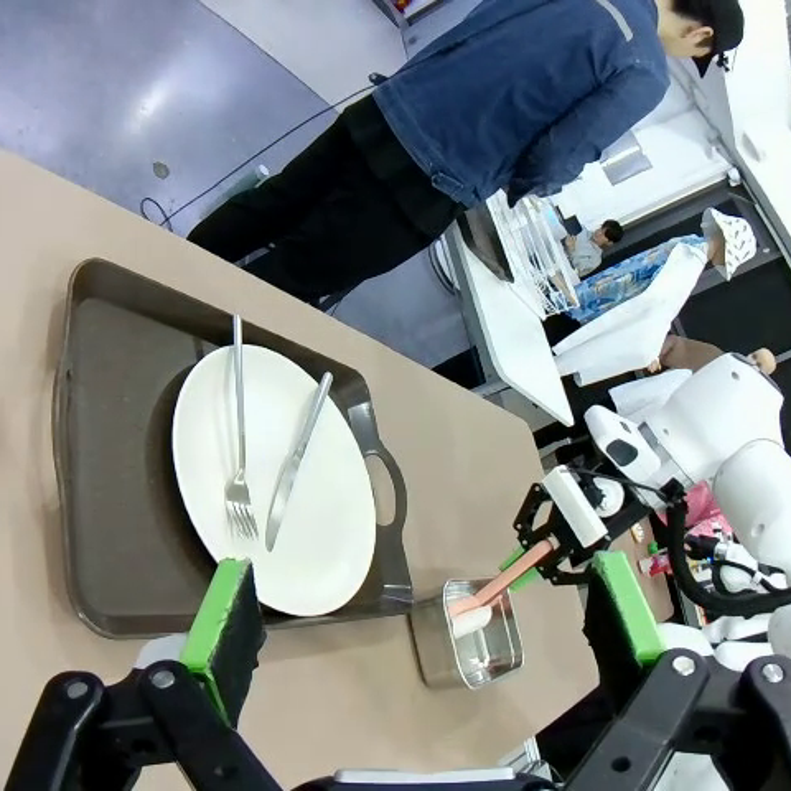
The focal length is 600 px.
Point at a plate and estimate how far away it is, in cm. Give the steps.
Position in the image: (310, 496)
Opposite edges: (217, 353), (332, 612)
Apparent size = sqrt((332 - 217)**2 + (612 - 353)**2) = 283 px
Physical size ~ 25.0 cm
Depth = focal length * physical size / apparent size = 600 * 25.0 / 283 = 53.0 cm
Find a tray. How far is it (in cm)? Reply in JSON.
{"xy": [112, 447], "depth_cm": 40.1}
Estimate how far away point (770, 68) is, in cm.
309.0
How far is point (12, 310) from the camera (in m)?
0.36
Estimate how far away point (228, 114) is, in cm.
227.1
